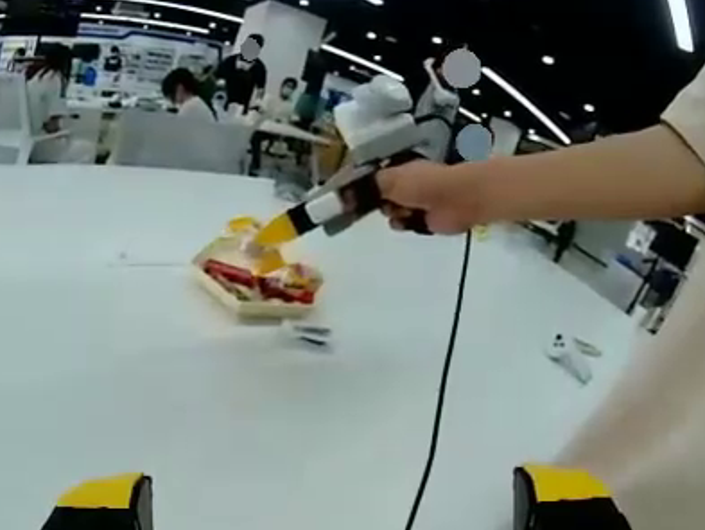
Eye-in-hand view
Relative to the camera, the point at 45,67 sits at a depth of 4 ft.
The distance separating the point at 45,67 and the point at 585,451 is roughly 8 ft.
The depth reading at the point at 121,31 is 14 ft.
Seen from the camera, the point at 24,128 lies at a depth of 4 ft.
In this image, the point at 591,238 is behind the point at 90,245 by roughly 14 ft.
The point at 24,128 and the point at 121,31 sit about 16 ft from each other.
